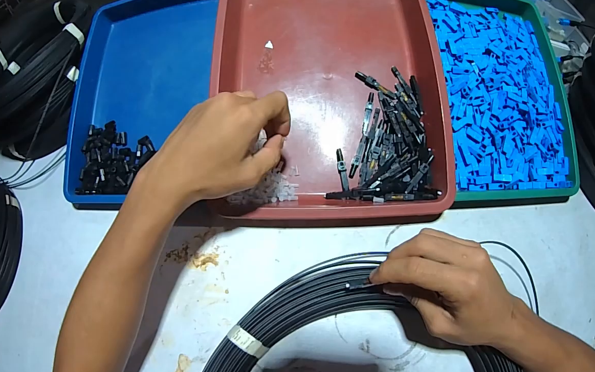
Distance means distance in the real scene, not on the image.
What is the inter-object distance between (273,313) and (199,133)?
159 mm

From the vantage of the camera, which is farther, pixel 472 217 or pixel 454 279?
pixel 472 217

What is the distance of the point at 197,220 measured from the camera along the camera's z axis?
34.8 cm

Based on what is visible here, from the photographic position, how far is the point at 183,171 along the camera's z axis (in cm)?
22.8

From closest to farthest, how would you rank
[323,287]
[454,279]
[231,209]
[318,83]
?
[454,279]
[323,287]
[231,209]
[318,83]

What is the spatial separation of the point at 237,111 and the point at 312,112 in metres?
0.150

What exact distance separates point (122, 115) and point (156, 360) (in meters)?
0.321

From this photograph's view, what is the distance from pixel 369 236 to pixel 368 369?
0.143m

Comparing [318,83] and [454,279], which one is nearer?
[454,279]

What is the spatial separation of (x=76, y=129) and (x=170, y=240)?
218 millimetres

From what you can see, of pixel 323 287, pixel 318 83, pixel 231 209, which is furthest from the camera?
pixel 318 83

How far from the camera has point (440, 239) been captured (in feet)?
0.714

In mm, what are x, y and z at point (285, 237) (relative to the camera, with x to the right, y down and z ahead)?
(-13, 56, 339)

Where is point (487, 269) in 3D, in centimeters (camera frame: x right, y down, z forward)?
(13.9, 6.1, 19.5)

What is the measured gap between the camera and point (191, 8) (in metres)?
0.393

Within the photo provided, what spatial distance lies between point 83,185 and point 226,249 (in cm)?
22.8

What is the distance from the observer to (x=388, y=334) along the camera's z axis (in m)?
0.283

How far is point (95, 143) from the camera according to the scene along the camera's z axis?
37.8 centimetres

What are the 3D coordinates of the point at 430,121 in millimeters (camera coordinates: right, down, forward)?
(158, -76, 346)

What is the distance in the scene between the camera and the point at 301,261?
1.068ft

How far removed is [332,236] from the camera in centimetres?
33.8

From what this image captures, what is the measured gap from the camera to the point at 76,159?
35.8 cm
